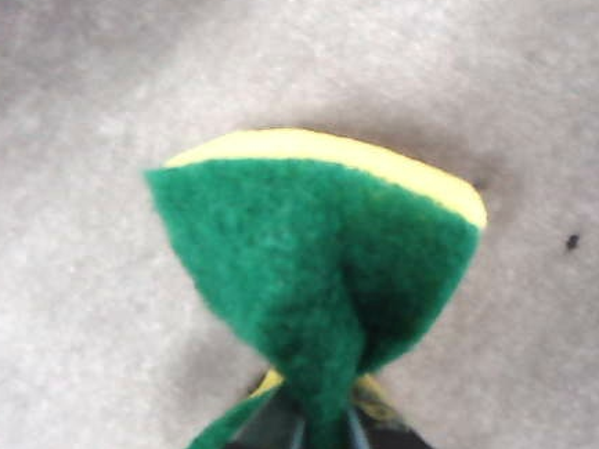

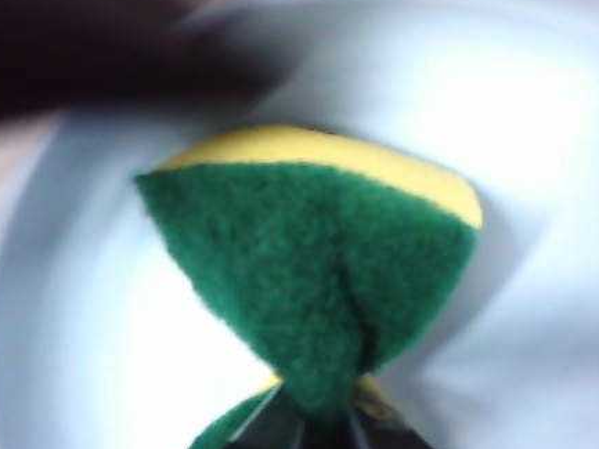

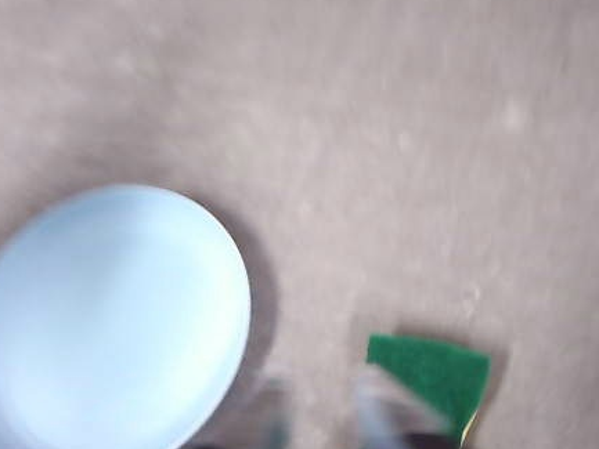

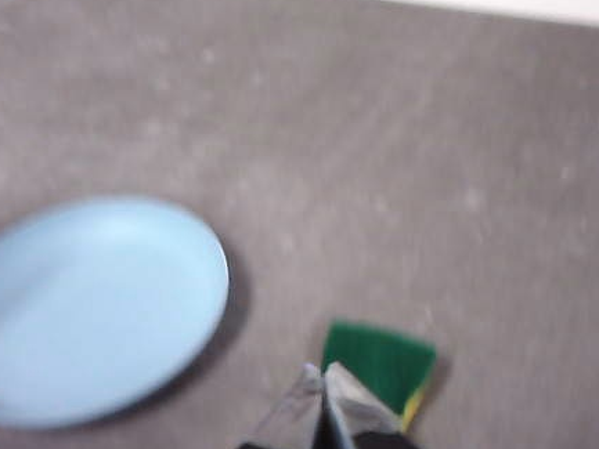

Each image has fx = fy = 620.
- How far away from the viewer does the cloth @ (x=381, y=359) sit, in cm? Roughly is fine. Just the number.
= 36
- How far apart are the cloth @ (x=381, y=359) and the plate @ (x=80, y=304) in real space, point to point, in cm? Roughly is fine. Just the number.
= 23
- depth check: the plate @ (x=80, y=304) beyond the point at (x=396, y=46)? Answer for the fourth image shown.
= no
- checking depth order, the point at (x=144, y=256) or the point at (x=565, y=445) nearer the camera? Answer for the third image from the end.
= point at (x=565, y=445)
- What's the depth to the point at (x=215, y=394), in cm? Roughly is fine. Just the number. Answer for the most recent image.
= 40
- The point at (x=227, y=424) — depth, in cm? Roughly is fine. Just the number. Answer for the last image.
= 38
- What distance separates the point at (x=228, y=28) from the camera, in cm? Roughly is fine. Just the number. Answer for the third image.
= 54
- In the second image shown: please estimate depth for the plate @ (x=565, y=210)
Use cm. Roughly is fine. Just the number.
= 19
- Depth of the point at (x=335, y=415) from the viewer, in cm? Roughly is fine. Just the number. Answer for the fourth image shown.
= 10
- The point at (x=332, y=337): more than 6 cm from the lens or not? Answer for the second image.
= yes
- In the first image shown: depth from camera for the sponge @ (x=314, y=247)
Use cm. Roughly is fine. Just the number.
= 12
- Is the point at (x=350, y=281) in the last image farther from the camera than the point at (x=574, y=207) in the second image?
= yes
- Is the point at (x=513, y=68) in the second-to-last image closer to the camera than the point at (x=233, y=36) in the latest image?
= yes
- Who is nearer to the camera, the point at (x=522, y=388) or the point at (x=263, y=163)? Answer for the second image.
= point at (x=263, y=163)
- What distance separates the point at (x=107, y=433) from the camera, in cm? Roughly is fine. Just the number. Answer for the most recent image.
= 38
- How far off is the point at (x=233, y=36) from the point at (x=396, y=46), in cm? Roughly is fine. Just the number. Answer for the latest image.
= 19
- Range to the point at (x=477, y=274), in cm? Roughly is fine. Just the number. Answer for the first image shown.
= 14
